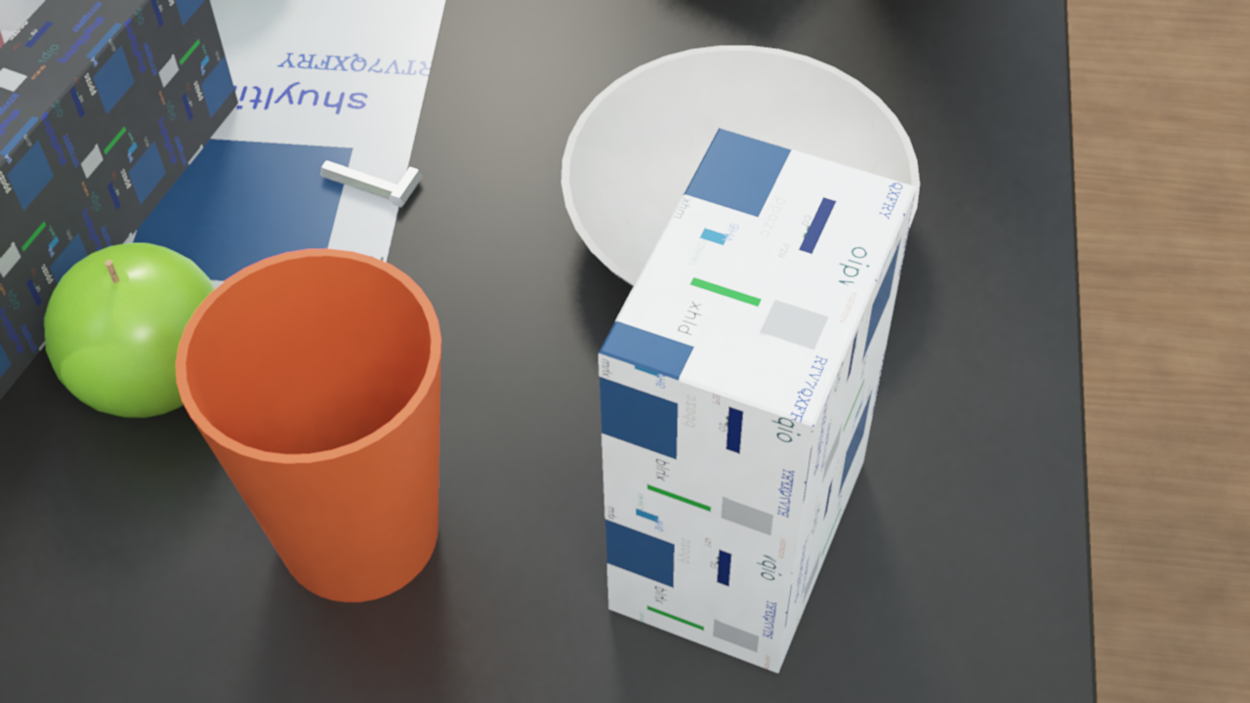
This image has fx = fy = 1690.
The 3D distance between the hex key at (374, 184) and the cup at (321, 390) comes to 14 cm.
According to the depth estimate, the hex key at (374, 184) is 70 cm from the camera.
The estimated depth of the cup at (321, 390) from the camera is 59 cm.
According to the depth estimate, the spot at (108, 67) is 64 cm from the camera.
